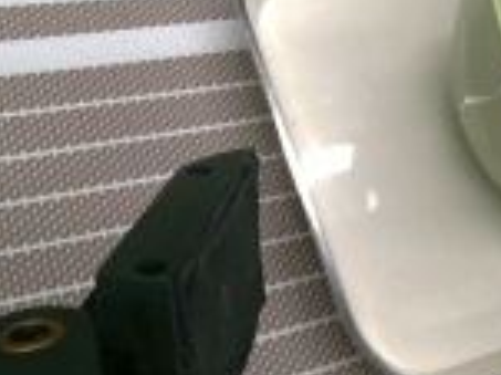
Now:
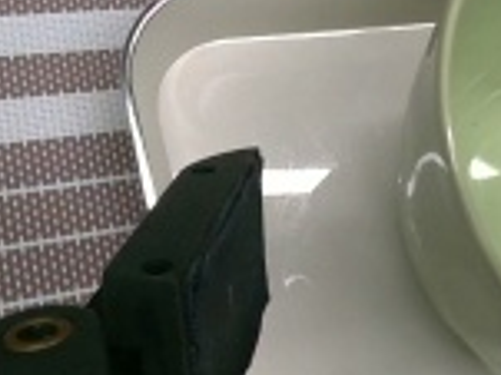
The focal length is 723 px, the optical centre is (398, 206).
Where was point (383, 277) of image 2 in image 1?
[440, 158]
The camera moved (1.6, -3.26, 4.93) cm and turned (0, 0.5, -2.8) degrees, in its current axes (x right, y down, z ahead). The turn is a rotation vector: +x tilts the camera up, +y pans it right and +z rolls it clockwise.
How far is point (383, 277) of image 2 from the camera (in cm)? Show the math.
In image 1: (440, 158)
Lens distortion: small
Corrected for the turn = (440, 158) rotated by (0, -0.5, 2.8) degrees = (436, 160)
Disparity in y = 160 - 277 = -117 px
Pixels from centre = 160 - 206 = -46 px
Depth = (focal length * move down - pixels from centre * move ahead) / disparity = (723 * (-3.26) - (-46) * 4.93) / (-117) = (-2356.98 - (-226.78)) / (-117) = -2130.2 / (-117) = 18.2 cm
